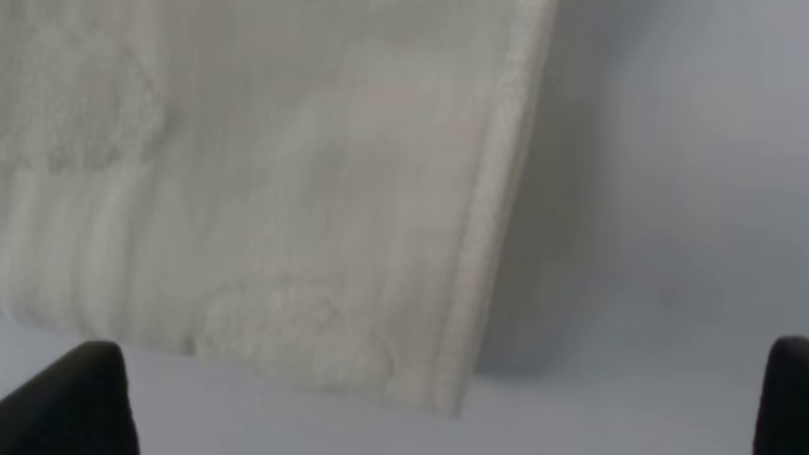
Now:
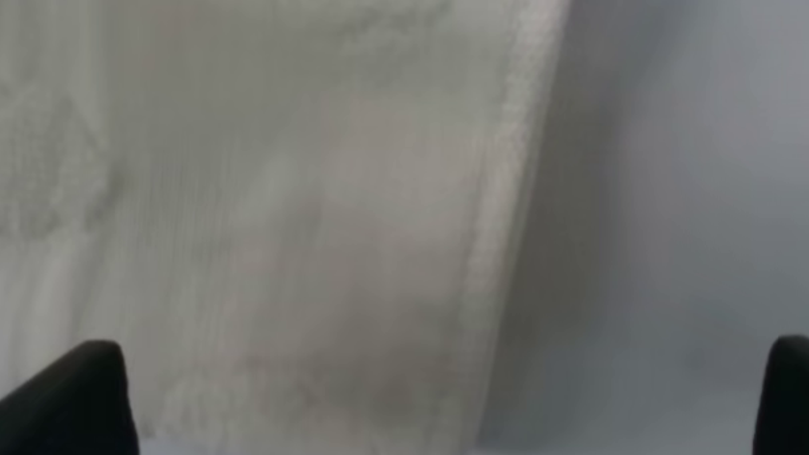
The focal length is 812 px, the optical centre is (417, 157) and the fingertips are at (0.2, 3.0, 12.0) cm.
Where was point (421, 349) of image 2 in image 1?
[431, 269]
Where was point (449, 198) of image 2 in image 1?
[458, 137]
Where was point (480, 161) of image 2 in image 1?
[485, 104]
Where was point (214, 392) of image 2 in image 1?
[250, 305]
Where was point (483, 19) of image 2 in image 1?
out of view
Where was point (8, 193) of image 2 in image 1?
[74, 130]
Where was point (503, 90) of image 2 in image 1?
[506, 39]
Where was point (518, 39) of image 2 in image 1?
out of view
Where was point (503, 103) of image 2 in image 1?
[506, 52]
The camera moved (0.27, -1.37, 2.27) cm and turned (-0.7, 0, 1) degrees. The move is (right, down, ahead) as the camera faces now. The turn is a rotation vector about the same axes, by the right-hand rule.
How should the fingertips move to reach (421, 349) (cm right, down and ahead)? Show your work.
In image 1: (431, 269)
Lens distortion: small
Without the rotation = (431, 269) rotated by (0.7, 0, -1) degrees = (433, 259)
Parallax in y = 259 - 349 = -90 px
Pixels from centre = 259 - 157 = 102 px
Depth = (focal length · move down - pixels from centre · move ahead) / parallax = (812 · (-1.37) - 102 · 2.27) / (-90) = (-1112.44 - 231.54) / (-90) = -1343.98 / (-90) = 14.9 cm
Right of the camera = (x - centre x) · depth / focal length = (421 - 417) · 14.9 / 812 = 0.1 cm
Down from the camera = (y - centre y) · depth / focal length = (349 - 157) · 14.9 / 812 = 3.5 cm
From the fingertips = (right, down, depth) - fingertips = (0.1, 3.5, 14.9) - (0.2, 3.0, 12.0) = (-0.1, 0.5, 2.9) cm
Between the fingers? no
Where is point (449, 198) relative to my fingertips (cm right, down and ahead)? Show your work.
In image 1: (458, 137)
Lens distortion: small
Without the rotation = (458, 137) rotated by (0.7, 0, -1) degrees = (458, 126)
Parallax in y = 126 - 198 = -72 px
Pixels from centre = 126 - 157 = -31 px
Depth = (focal length · move down - pixels from centre · move ahead) / parallax = (812 · (-1.37) - (-31) · 2.27) / (-72) = (-1112.44 - (-70.37)) / (-72) = -1042.07 / (-72) = 14.5 cm
Right of the camera = (x - centre x) · depth / focal length = (449 - 417) · 14.5 / 812 = 0.6 cm
Down from the camera = (y - centre y) · depth / focal length = (198 - 157) · 14.5 / 812 = 0.7 cm
From the fingertips = (right, down, depth) - fingertips = (0.6, 0.7, 14.5) - (0.2, 3.0, 12.0) = (0.4, -2.3, 2.5) cm
Between the fingers? no
